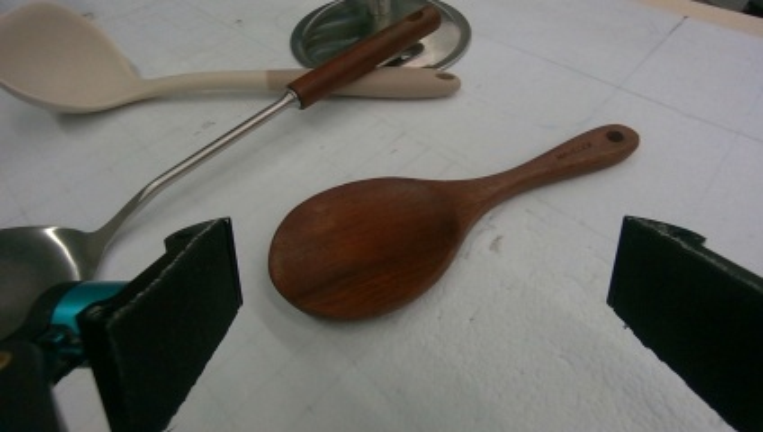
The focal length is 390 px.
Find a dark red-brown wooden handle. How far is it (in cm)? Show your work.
Location: (357, 62)
Opposite edges: (359, 41), (374, 68)
Span in the image = sqrt((374 - 359)^2 + (68 - 41)^2) = 31 px
True span: about 1.9 cm
Depth = focal length * true span / span in the image = 390 * 1.9 / 31 = 23.9 cm
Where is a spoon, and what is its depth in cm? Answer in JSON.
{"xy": [366, 242], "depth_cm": 18.6}
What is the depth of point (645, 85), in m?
0.266
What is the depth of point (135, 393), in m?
0.059
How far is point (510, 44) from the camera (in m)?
0.306
